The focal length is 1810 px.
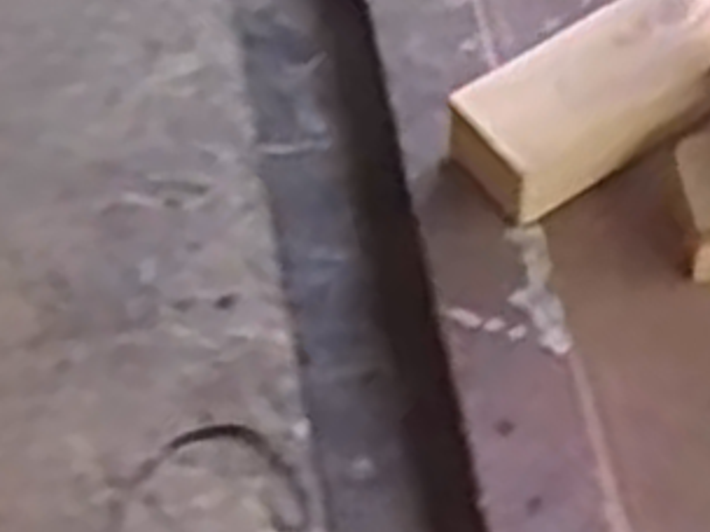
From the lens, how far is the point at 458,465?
75.8 cm

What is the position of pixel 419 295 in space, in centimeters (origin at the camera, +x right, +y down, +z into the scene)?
(2.9, 1.3, 81.7)

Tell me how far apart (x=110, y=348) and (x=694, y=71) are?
3.979 ft

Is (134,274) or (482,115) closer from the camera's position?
(482,115)

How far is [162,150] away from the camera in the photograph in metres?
2.105

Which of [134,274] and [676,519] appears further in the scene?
[134,274]

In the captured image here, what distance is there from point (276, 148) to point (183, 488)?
969mm

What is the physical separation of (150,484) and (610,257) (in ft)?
3.569

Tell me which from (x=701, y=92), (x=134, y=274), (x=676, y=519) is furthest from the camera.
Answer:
(x=134, y=274)

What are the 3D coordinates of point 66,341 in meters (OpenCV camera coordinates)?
(-0.305, 0.080, 1.957)

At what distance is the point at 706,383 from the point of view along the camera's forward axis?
77.7 centimetres

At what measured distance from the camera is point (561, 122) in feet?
2.649

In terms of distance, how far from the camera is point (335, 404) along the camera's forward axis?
0.807 m

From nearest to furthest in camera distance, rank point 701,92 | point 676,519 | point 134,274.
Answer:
1. point 676,519
2. point 701,92
3. point 134,274

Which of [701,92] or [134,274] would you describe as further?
[134,274]

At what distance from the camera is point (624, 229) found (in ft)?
2.673

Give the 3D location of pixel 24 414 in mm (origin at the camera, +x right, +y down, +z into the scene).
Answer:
(-348, 156, 1960)

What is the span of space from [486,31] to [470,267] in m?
0.140

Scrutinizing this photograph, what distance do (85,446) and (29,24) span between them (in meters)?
0.533

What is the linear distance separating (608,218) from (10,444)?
1230 mm

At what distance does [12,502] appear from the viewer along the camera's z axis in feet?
6.182

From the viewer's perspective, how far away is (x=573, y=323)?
78.8cm

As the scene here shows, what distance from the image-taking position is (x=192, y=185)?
78.31 inches
